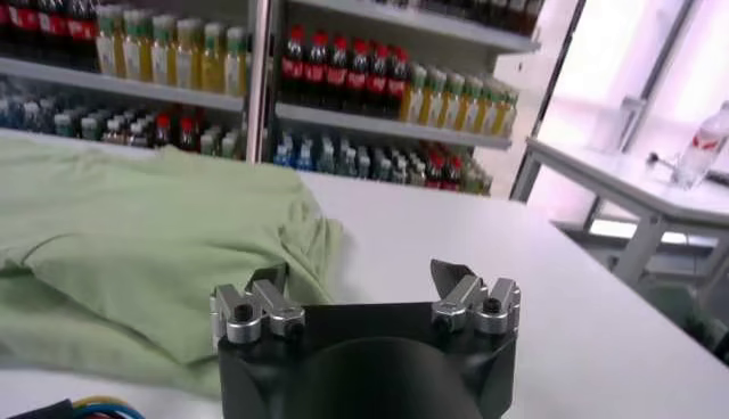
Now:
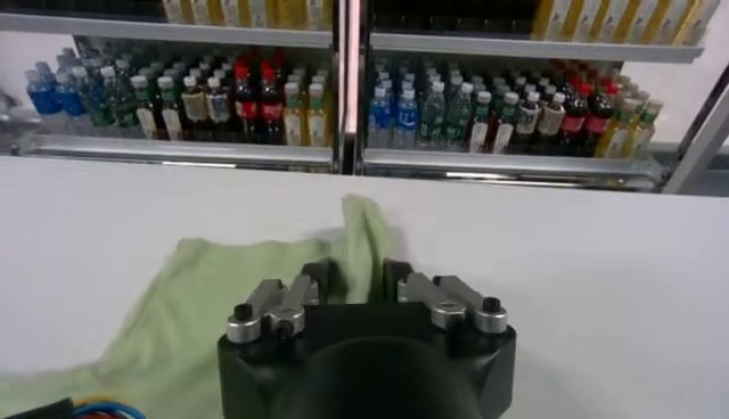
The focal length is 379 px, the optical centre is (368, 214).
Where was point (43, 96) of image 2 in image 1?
out of view
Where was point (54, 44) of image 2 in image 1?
out of view
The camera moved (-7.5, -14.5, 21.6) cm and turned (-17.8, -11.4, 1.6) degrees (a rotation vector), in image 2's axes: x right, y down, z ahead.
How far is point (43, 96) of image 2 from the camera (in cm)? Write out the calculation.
Same point in image 1: out of view, so can't triangulate
Depth ≈ 66.5 cm
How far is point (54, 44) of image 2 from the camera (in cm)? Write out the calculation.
Same point in image 1: out of view, so can't triangulate
Depth ≈ 102.9 cm
